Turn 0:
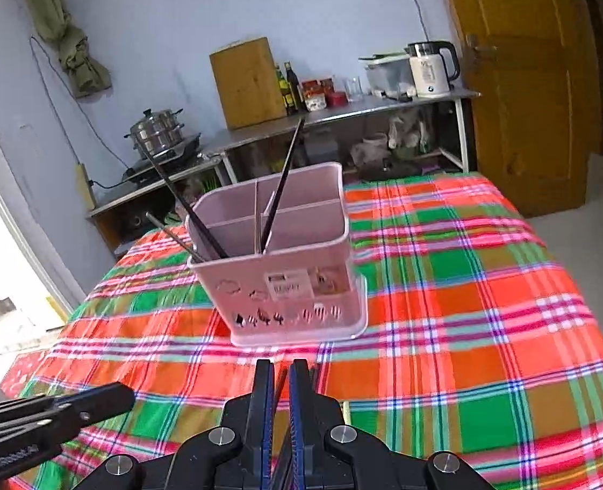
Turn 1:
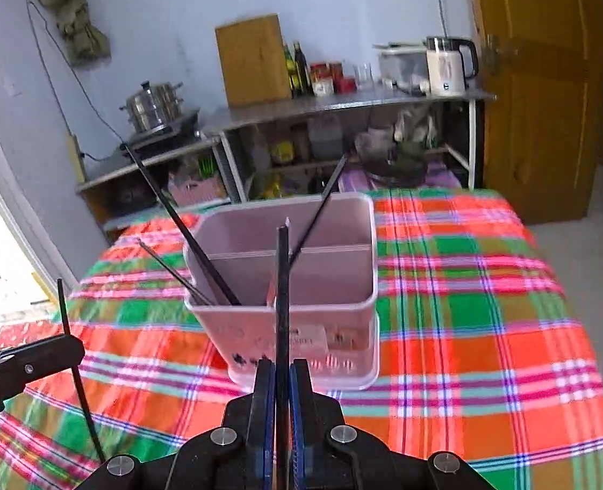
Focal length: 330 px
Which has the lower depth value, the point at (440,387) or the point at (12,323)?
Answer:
The point at (440,387)
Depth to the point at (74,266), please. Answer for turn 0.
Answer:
~4.1 feet
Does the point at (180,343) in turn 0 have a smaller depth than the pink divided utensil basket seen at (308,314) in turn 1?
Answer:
No
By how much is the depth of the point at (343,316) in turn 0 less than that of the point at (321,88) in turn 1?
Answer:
3.6 feet
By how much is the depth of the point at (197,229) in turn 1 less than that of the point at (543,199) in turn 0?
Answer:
3.9 feet
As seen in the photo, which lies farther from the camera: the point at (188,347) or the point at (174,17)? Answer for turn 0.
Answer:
The point at (174,17)
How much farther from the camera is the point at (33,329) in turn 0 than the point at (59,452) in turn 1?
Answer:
5.5 feet
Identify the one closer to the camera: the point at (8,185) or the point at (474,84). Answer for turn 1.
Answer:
The point at (8,185)
